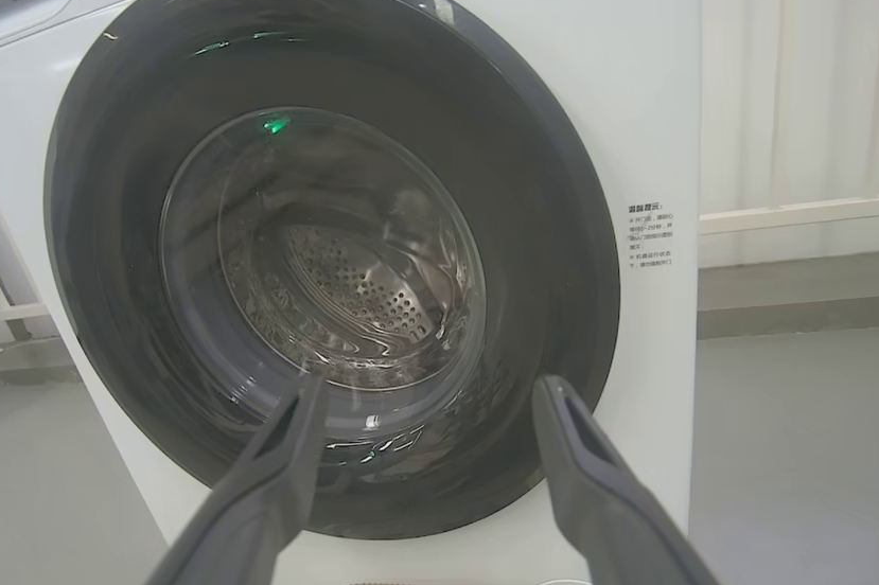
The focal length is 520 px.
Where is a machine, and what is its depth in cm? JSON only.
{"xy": [328, 133], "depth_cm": 39.1}
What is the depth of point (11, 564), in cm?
83.9
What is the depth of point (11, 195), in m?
0.450
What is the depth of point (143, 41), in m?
0.350
